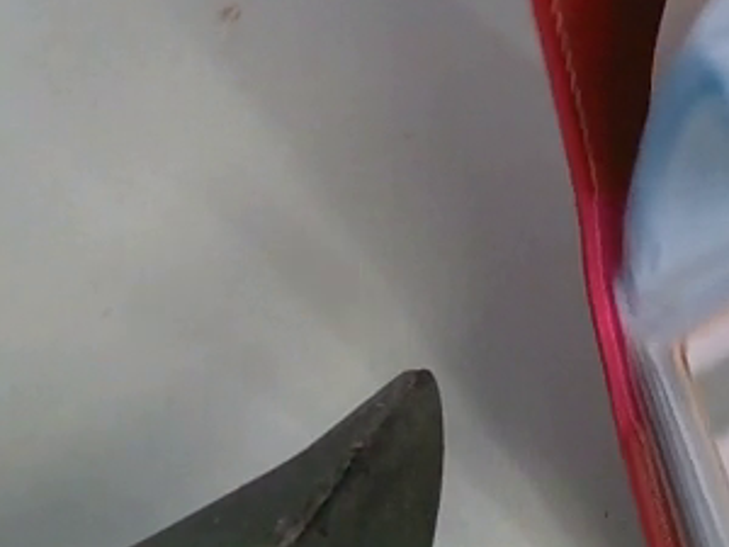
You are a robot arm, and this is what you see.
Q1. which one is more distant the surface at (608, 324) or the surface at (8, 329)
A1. surface at (8, 329)

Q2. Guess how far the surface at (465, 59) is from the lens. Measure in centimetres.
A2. 24.7

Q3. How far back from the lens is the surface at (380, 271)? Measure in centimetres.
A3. 22.0

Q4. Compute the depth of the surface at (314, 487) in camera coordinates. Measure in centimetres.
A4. 10.3

